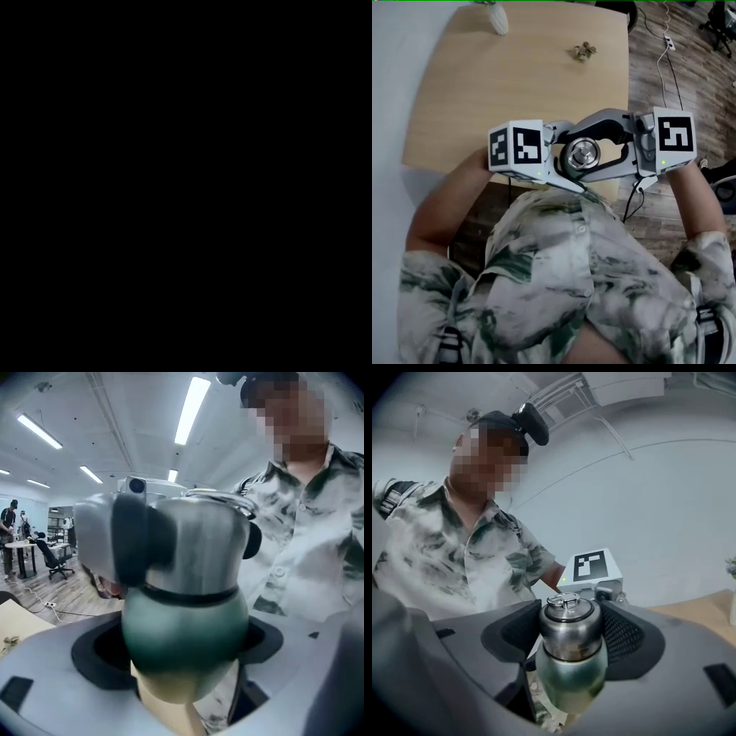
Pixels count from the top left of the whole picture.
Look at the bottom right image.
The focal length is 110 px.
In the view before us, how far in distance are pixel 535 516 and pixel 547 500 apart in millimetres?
260

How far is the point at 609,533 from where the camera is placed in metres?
0.837

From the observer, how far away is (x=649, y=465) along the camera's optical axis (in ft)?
1.811

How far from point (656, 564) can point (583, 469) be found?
1.173m

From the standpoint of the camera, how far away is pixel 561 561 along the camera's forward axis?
1.153m

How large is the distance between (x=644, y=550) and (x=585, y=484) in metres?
0.856

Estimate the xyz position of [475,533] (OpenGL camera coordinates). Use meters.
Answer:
(-0.173, 0.042, -0.213)

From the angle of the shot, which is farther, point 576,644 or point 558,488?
point 558,488

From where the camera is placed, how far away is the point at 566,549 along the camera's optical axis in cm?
111.0

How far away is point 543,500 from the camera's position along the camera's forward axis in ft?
4.236

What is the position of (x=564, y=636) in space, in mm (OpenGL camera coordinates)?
(6, -60, -67)

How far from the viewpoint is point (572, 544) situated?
1.062 m

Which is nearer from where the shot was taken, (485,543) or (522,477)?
(485,543)

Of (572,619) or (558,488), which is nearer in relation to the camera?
(572,619)

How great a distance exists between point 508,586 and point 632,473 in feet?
3.935

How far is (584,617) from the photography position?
70 mm

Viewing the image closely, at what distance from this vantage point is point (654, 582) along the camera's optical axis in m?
0.605
